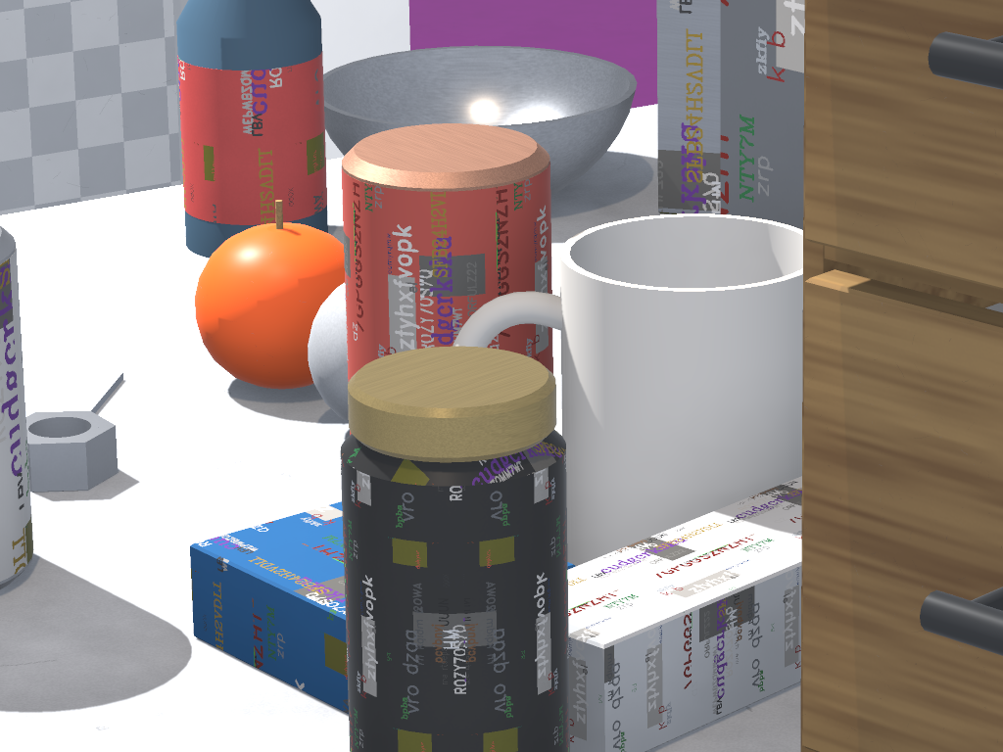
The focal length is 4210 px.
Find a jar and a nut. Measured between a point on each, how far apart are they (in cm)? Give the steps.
Jar: pixel (455, 554), depth ≈ 110.2 cm
Nut: pixel (70, 450), depth ≈ 138.7 cm
Gap across the image ≈ 13.2 cm
Depth gap = 138.7 - 110.2 = 28.5 cm
Distance = √(gap across the image² + depth gap²) = √(13.2² + 28.5²) = 31.4 cm
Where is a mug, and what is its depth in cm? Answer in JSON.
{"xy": [669, 369], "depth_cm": 126.2}
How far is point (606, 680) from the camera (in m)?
1.161
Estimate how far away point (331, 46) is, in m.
3.225
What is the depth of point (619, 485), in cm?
128.1
